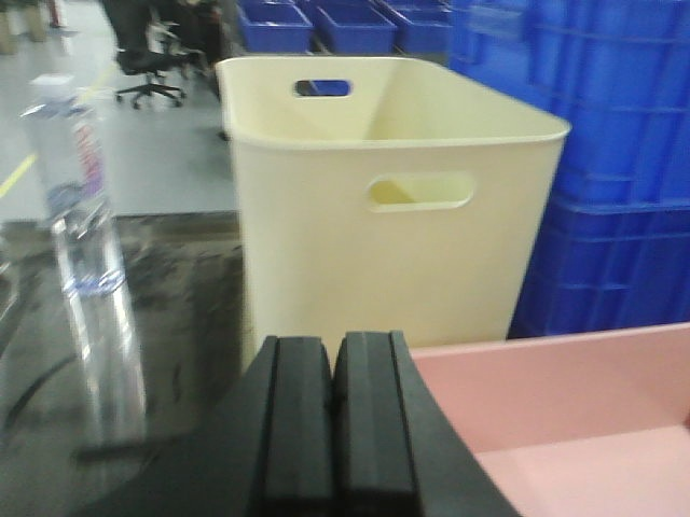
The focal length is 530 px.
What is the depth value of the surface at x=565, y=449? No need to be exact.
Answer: Approx. 412 millimeters.
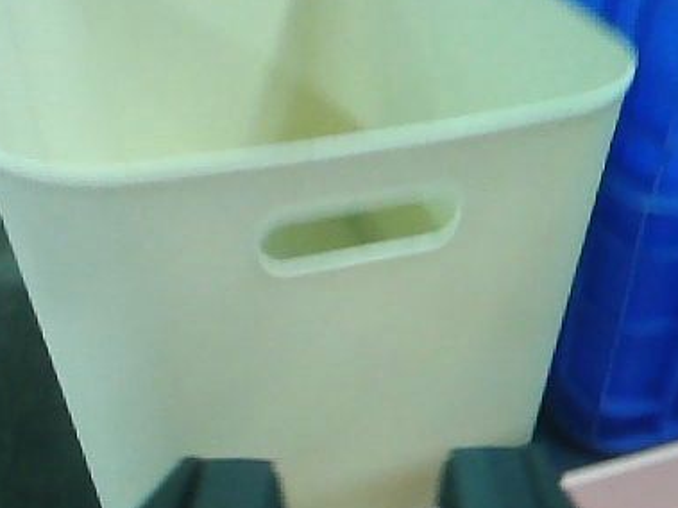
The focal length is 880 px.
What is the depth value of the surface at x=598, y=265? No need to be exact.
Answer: Approx. 446 millimeters.
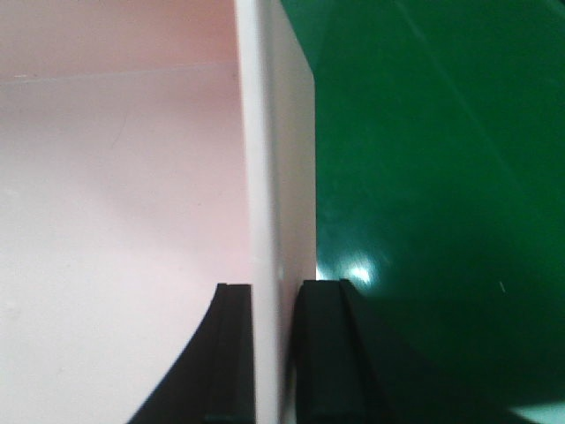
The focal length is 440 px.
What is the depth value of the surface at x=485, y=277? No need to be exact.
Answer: Approx. 360 millimeters.
